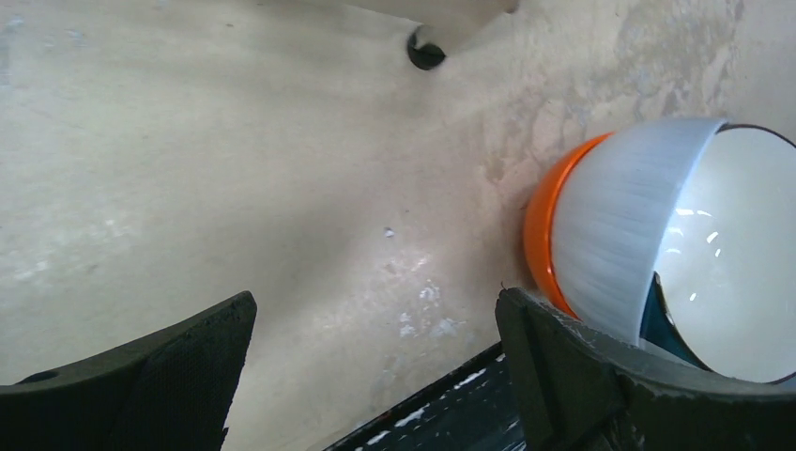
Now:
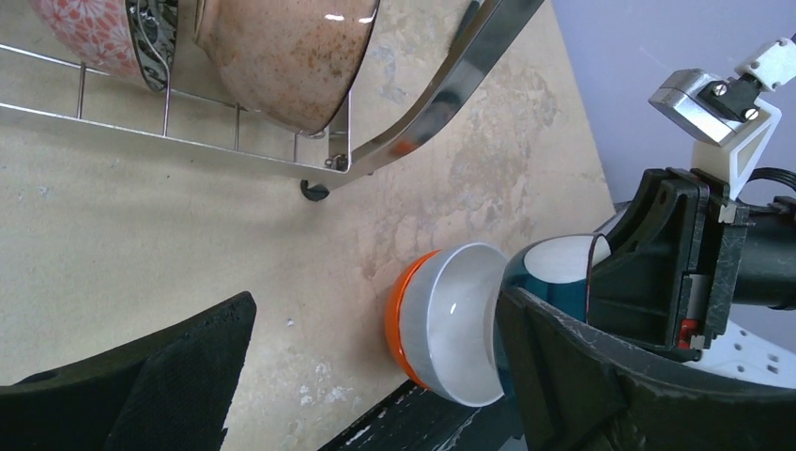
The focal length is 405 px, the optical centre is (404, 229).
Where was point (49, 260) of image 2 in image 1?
[92, 131]
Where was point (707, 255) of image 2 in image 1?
moved
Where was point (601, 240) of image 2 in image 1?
out of view
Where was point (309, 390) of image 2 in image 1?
[411, 319]
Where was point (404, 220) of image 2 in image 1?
[546, 104]
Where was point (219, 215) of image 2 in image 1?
[297, 83]
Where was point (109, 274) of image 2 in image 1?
[164, 154]
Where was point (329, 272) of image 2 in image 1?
[442, 169]
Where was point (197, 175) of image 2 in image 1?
[268, 24]
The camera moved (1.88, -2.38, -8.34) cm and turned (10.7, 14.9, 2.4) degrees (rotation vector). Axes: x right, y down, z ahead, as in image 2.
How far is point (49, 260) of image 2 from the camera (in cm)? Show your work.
In image 1: (92, 131)
Lens distortion: small
Without the rotation = (92, 131) rotated by (-10.7, -14.9, -2.4) degrees = (-113, 211)
Parallax in x = -113 - 49 = -162 px
Pixels from centre = -113 - 404 = -517 px
Depth = (focal length × move right - pixels from centre × move ahead) / parallax = (405 × 1.88 - (-517) × (-8.34)) / (-162) = (761.4 - 4311.78) / (-162) = -3550.38 / (-162) = 21.9 cm
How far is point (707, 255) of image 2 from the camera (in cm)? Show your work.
In image 1: it moved, so can't triangulate
Depth ≈ 22.2 cm
